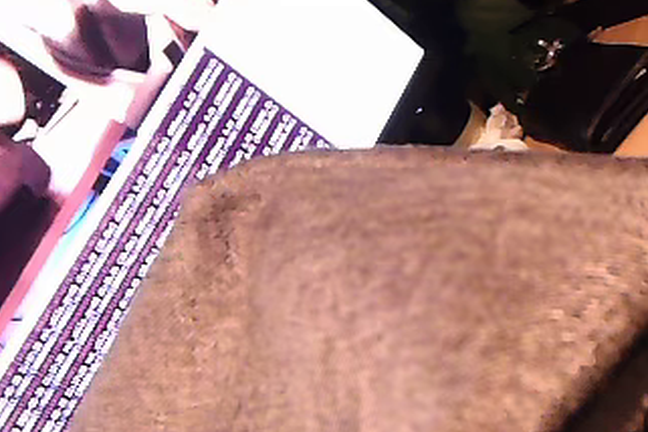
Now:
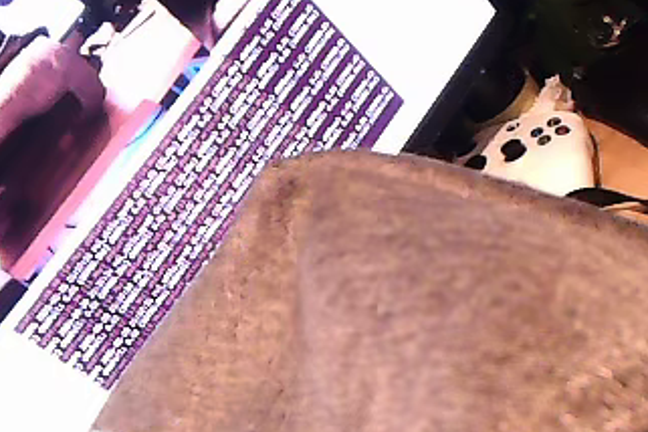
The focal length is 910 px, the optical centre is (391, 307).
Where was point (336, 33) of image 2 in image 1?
[262, 96]
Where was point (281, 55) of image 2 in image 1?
[209, 125]
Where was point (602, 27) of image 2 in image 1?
[538, 50]
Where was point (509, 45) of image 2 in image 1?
[445, 81]
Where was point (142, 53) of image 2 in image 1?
[67, 143]
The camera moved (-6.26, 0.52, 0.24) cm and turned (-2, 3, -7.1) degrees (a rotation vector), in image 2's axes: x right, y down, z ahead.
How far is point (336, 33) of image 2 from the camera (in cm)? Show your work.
Match in image 1: (262, 96)
Lens distortion: small
Without the rotation = (262, 96) rotated by (2, -3, 7.1) degrees = (241, 43)
Parallax in x = 241 - 336 = -95 px
Pixels from centre = 241 - 391 = -150 px
Depth = (focal length * move right - pixels from centre * move ahead) / parallax = (910 * (-6.26) - (-150) * 0.24) / (-95) = (-5696.6 - (-36)) / (-95) = -5660.6 / (-95) = 59.6 cm
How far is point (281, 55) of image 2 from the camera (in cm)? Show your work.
Match in image 1: (209, 125)
Lens distortion: small
Without the rotation = (209, 125) rotated by (2, -3, 7.1) degrees = (184, 65)
Parallax in x = 184 - 281 = -97 px
Pixels from centre = 184 - 391 = -207 px
Depth = (focal length * move right - pixels from centre * move ahead) / parallax = (910 * (-6.26) - (-207) * 0.24) / (-97) = (-5696.6 - (-49.68)) / (-97) = -5646.92 / (-97) = 58.2 cm
